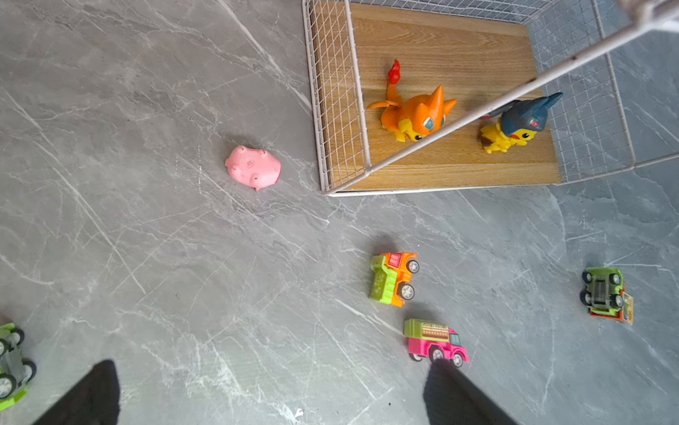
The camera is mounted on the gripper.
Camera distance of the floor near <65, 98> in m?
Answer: 0.238
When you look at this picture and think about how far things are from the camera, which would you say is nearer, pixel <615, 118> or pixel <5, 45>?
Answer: pixel <5, 45>
